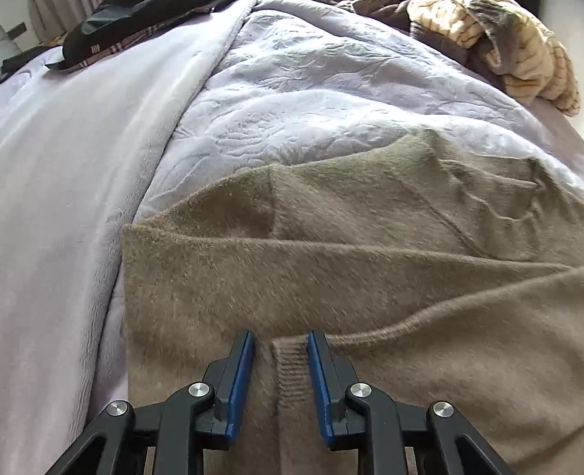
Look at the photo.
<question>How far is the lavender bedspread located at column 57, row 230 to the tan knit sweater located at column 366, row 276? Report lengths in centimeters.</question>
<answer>21.4 cm</answer>
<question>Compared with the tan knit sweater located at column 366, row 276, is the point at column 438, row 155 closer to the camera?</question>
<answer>Nope</answer>
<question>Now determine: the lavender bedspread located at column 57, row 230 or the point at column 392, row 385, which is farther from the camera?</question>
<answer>The lavender bedspread located at column 57, row 230</answer>
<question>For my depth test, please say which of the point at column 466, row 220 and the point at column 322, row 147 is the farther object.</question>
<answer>The point at column 322, row 147</answer>
